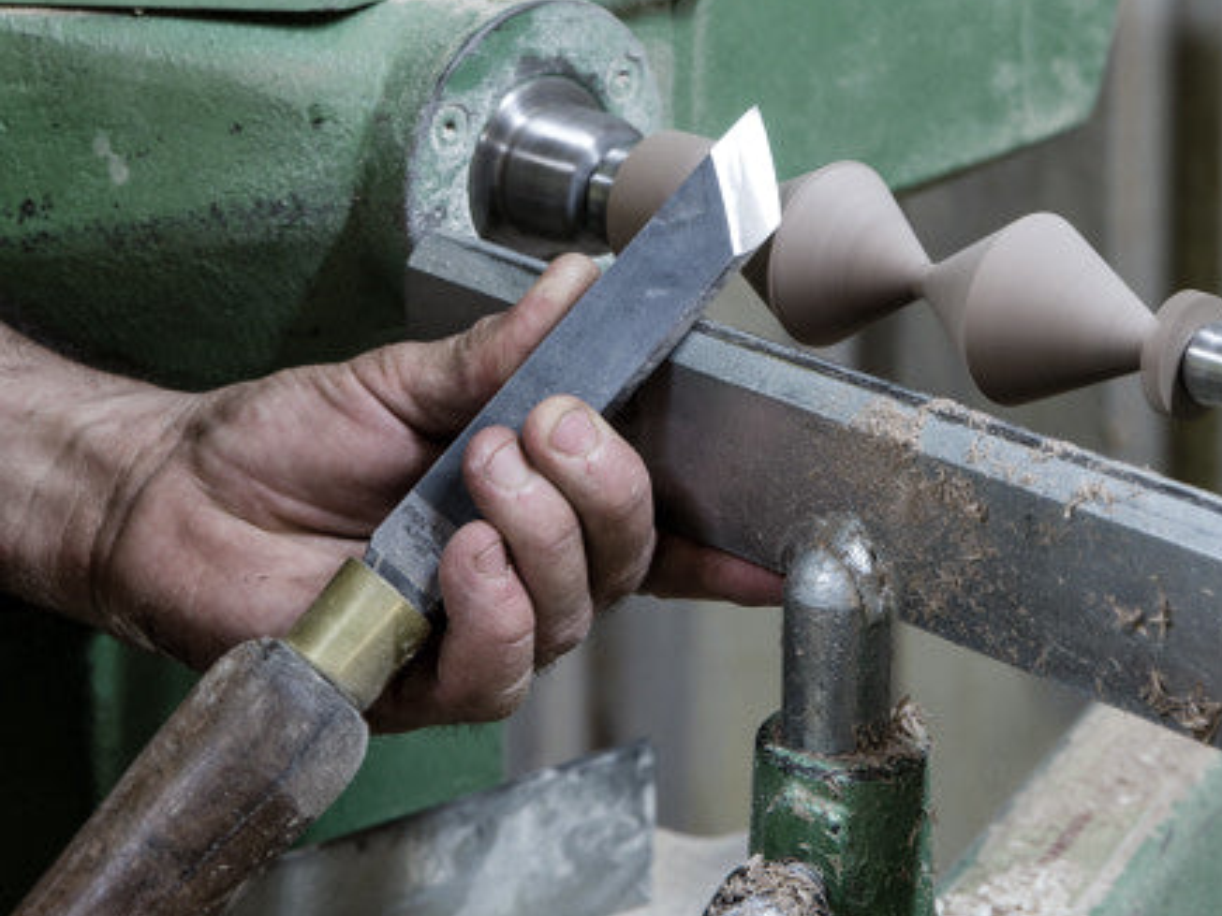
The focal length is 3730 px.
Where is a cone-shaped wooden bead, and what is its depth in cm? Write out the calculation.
Pixel: (1037, 310)
Edge pixels: (925, 276), (1141, 341)
Apparent size = √((1141 - 925)² + (341 - 276)²) = 226 px
Real size ≈ 6.5 cm
Distance from the camera = focal length · real size / apparent size = 3730 · 6.5 / 226 = 107.3 cm
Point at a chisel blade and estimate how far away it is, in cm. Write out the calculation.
Pixel: (602, 335)
Edge pixels: (383, 571), (771, 155)
Apparent size = √((771 - 383)² + (571 - 155)²) = 569 px
Real size ≈ 16.1 cm
Distance from the camera = focal length · real size / apparent size = 3730 · 16.1 / 569 = 105.5 cm
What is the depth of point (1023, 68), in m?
1.497
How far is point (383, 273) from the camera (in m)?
1.195
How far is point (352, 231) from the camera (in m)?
1.190
